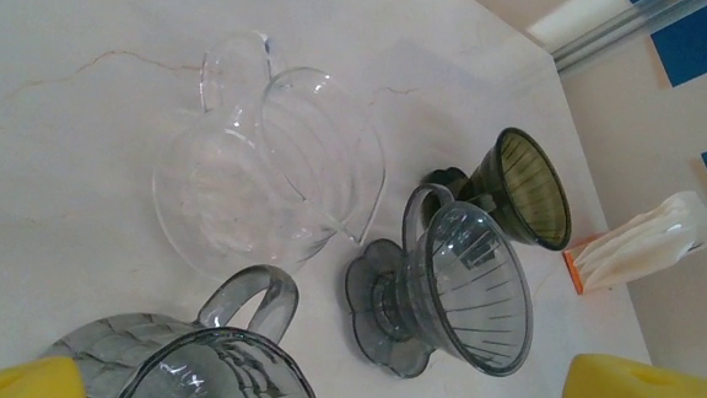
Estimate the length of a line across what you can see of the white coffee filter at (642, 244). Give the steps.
True span ~ 6.2 cm
Opposite edges: (629, 221), (657, 271)
Span in the image = sqrt((657 - 629)**2 + (271 - 221)**2) = 57 px
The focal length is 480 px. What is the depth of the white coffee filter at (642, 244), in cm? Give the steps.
Distance = focal length * true span / span in the image = 480 * 6.2 / 57 = 52.2 cm
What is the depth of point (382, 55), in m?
0.47
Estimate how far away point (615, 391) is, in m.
0.08
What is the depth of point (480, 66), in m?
0.60
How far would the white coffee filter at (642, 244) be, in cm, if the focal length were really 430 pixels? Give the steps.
Distance = focal length * true span / span in the image = 430 * 6.2 / 57 = 46.8 cm
